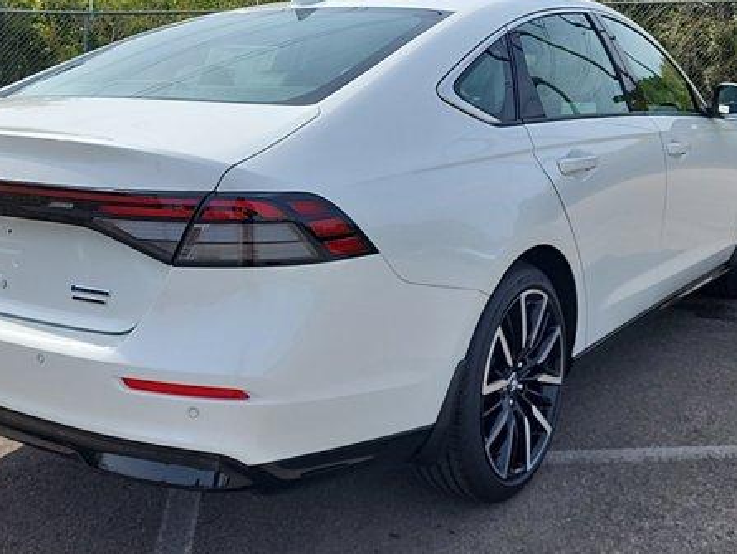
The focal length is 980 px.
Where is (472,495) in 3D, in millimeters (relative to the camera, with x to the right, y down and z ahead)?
(327, 684, 3087)

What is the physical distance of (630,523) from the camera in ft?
10.1

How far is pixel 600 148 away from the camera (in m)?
3.60

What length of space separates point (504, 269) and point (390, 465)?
27.6 inches

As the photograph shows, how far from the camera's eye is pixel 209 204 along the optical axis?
7.47 feet

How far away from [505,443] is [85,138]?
165 centimetres

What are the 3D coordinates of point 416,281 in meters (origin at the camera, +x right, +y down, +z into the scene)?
(0.13, 0.01, 2.59)

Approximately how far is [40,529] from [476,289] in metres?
1.53

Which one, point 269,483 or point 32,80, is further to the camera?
point 32,80

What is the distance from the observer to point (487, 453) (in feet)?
9.99

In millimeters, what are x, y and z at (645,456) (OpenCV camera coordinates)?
(998, 649, 3579)

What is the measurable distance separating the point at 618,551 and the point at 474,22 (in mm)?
1740

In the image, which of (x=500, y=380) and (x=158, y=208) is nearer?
(x=158, y=208)

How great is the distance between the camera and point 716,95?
4966 mm

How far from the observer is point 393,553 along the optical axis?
291 cm

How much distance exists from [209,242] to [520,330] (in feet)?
4.21

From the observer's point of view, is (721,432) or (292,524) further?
(721,432)

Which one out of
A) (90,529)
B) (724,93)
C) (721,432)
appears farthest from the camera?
(724,93)

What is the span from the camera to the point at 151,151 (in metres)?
2.34

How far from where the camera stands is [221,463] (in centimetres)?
234

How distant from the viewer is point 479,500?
313 centimetres

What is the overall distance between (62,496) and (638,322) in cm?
243

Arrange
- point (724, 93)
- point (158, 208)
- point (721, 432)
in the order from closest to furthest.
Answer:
point (158, 208)
point (721, 432)
point (724, 93)
